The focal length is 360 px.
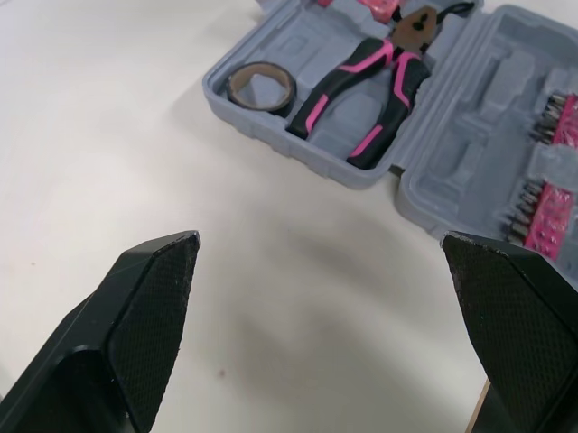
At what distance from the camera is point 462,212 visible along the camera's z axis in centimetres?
19.4

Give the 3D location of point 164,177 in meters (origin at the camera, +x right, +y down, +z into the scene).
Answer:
(-0.070, -0.021, 0.200)

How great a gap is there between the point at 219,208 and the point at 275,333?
72mm

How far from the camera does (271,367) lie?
6.21 inches

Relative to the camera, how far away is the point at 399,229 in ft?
0.63

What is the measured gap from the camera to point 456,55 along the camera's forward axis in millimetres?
236

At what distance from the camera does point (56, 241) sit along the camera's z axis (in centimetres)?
17.8

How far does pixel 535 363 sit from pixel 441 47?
0.24 m

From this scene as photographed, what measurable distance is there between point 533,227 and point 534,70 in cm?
13.3

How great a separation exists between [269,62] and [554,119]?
0.18 meters

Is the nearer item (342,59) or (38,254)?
(38,254)

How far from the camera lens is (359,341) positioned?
0.16 metres

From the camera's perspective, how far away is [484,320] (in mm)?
81

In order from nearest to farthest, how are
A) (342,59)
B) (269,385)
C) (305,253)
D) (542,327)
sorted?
(542,327), (269,385), (305,253), (342,59)

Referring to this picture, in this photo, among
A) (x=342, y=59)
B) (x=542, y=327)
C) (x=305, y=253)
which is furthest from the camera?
(x=342, y=59)

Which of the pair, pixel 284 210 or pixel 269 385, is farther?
pixel 284 210

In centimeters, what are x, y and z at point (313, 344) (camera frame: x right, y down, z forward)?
(1.2, 6.0, 16.3)

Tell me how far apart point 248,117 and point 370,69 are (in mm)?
90

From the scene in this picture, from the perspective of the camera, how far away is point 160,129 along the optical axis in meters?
0.21

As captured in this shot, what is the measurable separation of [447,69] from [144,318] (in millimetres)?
239

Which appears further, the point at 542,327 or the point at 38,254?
the point at 38,254

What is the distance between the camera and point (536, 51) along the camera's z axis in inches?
9.90

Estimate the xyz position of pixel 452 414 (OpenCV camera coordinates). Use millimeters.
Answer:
(73, 89, 153)
